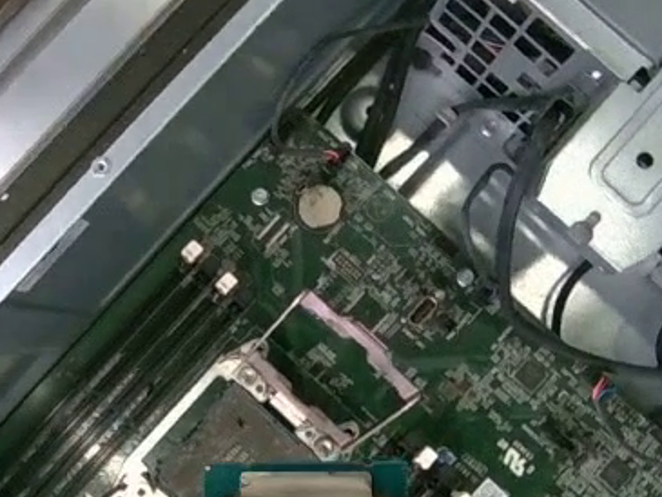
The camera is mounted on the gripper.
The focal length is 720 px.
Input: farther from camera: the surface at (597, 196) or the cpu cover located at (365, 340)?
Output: cpu cover located at (365, 340)
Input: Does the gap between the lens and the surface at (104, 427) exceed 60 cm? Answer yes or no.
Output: no
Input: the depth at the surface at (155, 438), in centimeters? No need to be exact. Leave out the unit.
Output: 31
